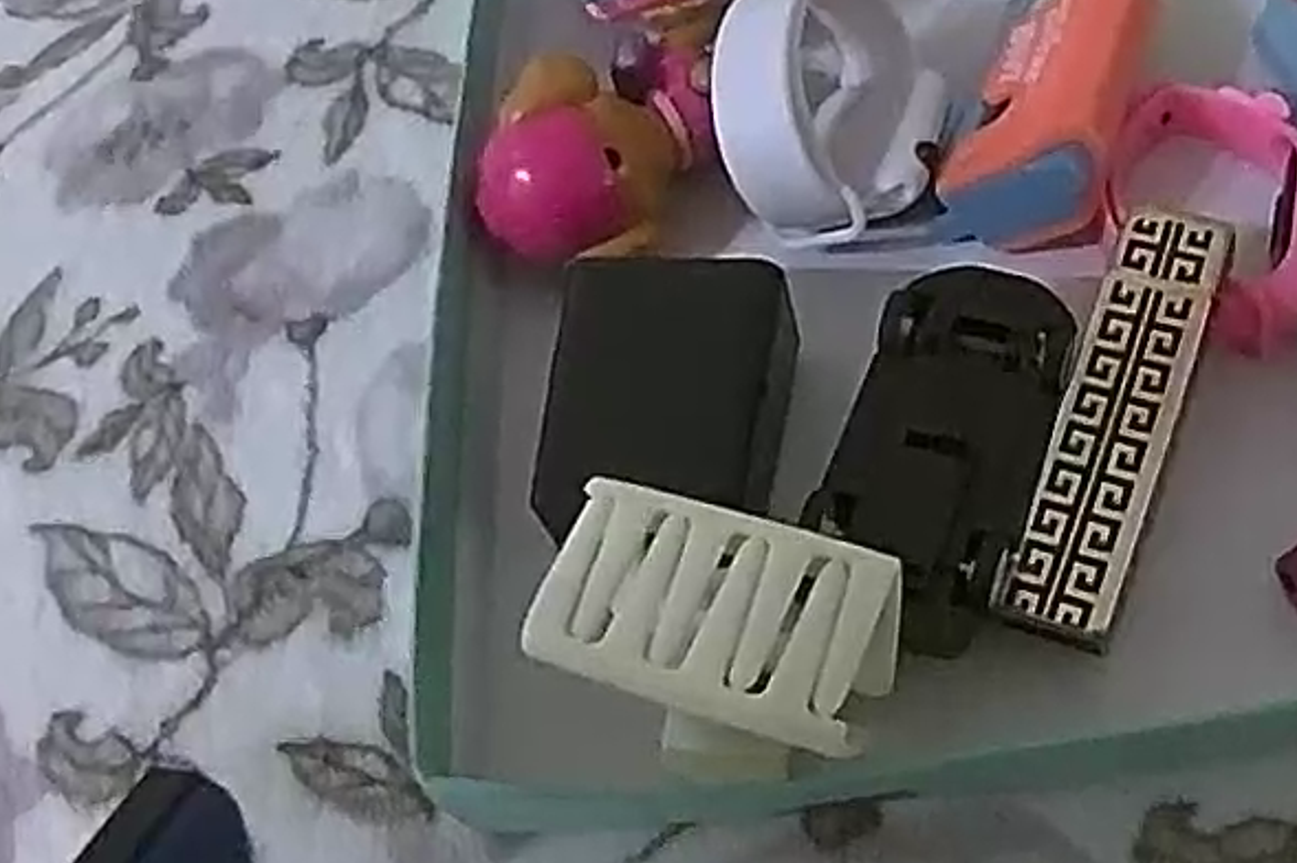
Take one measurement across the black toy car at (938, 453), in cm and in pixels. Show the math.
Real size ≈ 3.5 cm
Edge pixels: (848, 419), (1033, 490)
Size in the image = √((1033 − 848)² + (490 − 419)²) = 198 px
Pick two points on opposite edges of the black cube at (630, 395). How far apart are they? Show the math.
Real size ≈ 4.4 cm
Edge pixels: (544, 382), (784, 419)
Size in the image = √((784 − 544)² + (419 − 382)²) = 243 px
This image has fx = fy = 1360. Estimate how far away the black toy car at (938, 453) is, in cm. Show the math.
Distance = focal length × real size ÷ size in the image = 1360 × 3.5 ÷ 198 = 24.0 cm
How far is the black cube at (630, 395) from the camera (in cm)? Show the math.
Distance = focal length × real size ÷ size in the image = 1360 × 4.4 ÷ 243 = 24.6 cm
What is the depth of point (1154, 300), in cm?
23.5
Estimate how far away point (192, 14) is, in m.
0.374
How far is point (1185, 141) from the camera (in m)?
0.291
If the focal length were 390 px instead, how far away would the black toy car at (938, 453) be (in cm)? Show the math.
Distance = focal length × real size ÷ size in the image = 390 × 3.5 ÷ 198 = 6.9 cm
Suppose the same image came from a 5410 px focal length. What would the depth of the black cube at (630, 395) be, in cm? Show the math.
Distance = focal length × real size ÷ size in the image = 5410 × 4.4 ÷ 243 = 98.0 cm
